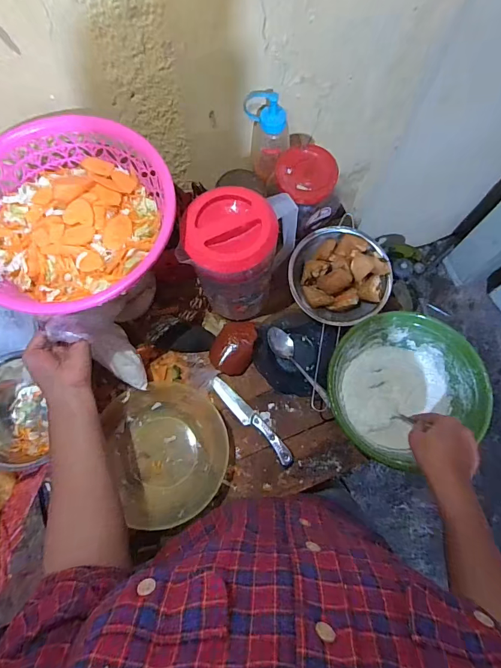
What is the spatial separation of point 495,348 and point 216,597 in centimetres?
165.0

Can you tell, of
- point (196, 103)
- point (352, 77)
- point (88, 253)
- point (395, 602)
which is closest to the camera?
point (395, 602)

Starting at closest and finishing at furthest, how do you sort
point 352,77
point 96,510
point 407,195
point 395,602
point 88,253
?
point 395,602 < point 96,510 < point 88,253 < point 352,77 < point 407,195

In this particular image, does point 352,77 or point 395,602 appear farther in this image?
point 352,77

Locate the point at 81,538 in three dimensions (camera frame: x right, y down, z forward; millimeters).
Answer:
(-182, 219, 413)

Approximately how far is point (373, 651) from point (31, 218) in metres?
0.556

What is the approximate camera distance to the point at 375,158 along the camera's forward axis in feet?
3.029

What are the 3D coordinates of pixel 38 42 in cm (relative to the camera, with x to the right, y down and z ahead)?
(-24.8, -34.0, 45.4)

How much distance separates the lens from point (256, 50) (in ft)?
1.840

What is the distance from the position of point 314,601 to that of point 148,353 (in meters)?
0.519

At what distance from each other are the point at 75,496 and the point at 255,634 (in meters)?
0.273

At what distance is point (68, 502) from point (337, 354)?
41.9cm

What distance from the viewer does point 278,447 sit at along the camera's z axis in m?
0.632

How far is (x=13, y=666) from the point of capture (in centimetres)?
27.2

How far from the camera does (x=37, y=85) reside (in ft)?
1.639

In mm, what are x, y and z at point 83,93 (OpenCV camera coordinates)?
(-226, -325, 525)

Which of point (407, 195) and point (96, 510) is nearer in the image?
point (96, 510)

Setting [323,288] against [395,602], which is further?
[323,288]

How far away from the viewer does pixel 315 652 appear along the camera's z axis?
0.223 meters

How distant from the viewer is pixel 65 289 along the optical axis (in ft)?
1.586

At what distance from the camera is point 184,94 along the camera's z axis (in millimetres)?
578

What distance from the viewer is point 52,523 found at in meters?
0.414

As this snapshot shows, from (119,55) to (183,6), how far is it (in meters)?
0.100
